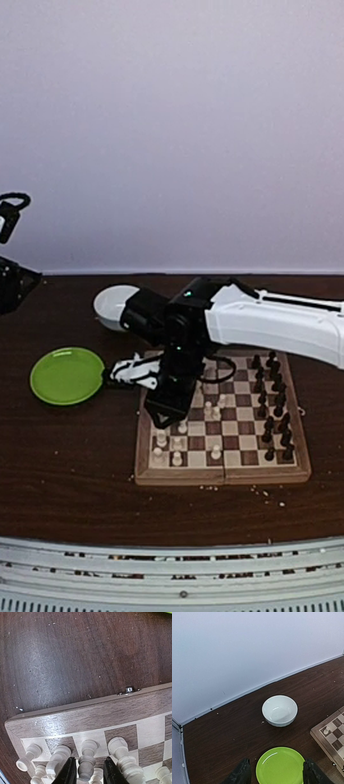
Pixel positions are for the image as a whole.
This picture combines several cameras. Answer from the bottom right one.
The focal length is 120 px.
(1) From the camera's perspective on the wrist, up or down to point at the round green plate at pixel column 281, row 766?
Solution: down
(2) What's the depth to the round green plate at pixel column 281, row 766 in millimetres?
Solution: 331
(3) I need to line up with the round green plate at pixel column 281, row 766. How far sideways in millimetres?
Solution: 15 right
